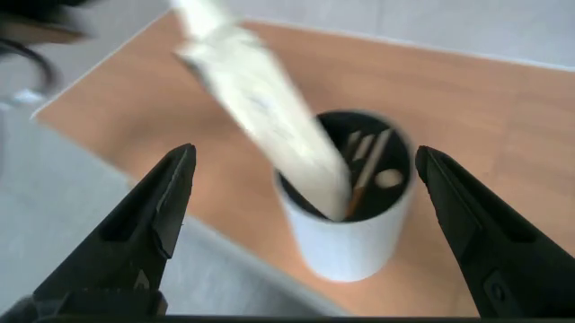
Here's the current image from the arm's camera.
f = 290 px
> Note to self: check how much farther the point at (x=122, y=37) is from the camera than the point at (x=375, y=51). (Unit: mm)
Roughly 263 millimeters.
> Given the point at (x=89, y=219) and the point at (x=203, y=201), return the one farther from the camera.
The point at (x=89, y=219).
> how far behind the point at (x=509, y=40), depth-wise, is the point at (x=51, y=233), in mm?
Roughly 443 millimeters.
